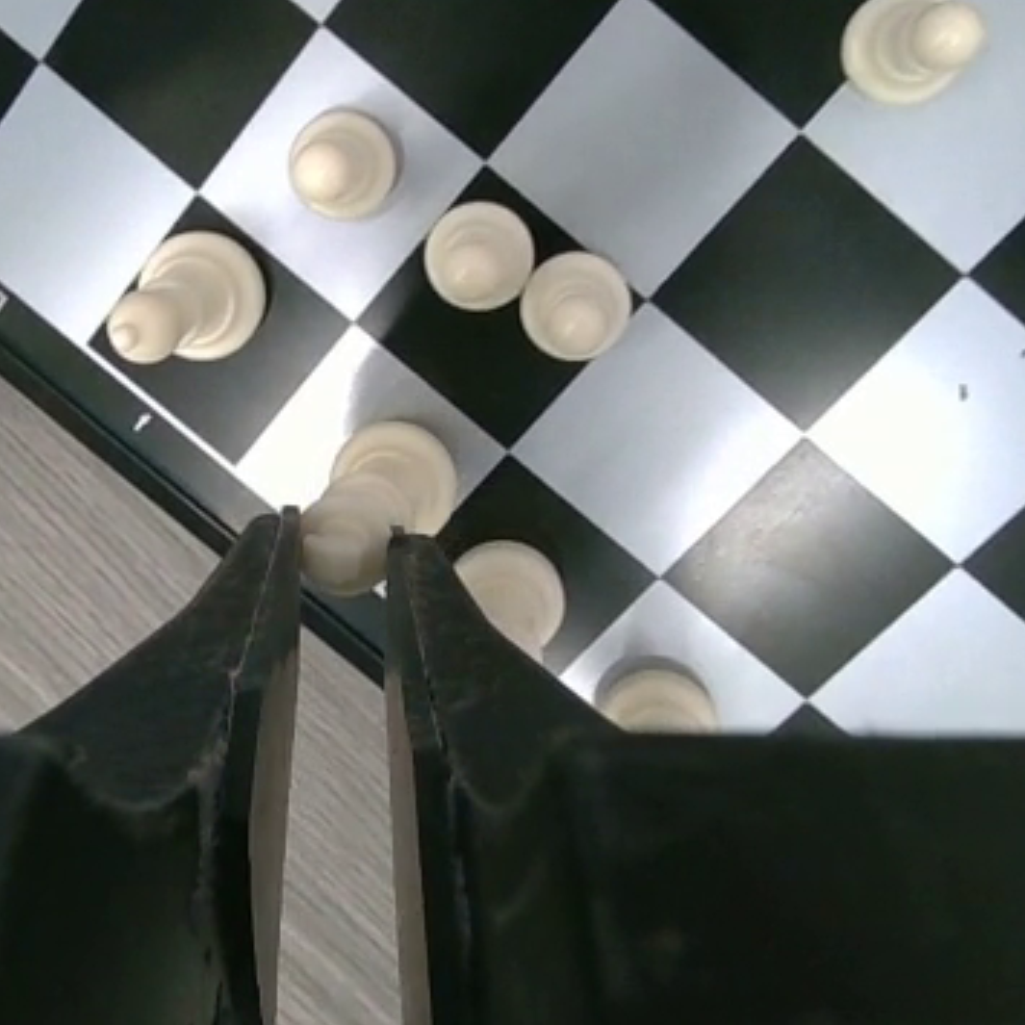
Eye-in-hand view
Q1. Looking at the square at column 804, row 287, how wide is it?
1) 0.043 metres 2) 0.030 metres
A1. 2)

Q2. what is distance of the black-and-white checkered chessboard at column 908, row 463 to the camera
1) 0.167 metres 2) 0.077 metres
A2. 1)

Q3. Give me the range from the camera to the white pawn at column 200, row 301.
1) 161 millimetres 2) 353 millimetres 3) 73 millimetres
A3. 1)

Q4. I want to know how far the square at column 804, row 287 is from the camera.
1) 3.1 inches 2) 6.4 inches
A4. 2)

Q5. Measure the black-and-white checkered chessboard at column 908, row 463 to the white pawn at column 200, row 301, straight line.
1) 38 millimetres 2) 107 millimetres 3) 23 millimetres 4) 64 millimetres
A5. 2)

